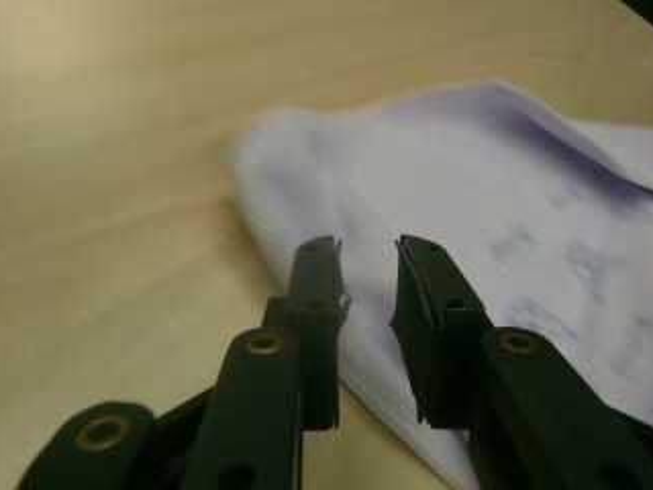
The spot at pixel (227,311) has a depth from the camera of 5.2 in.
The spot at pixel (468,113) lies at roughly 8.2 in from the camera.
The camera is separated from the spot at pixel (141,354) by 4.6 in.
The depth of the spot at pixel (376,354) is 4.4 in.
From the viewpoint of this photo, the spot at pixel (368,288) is 5.1 in away.
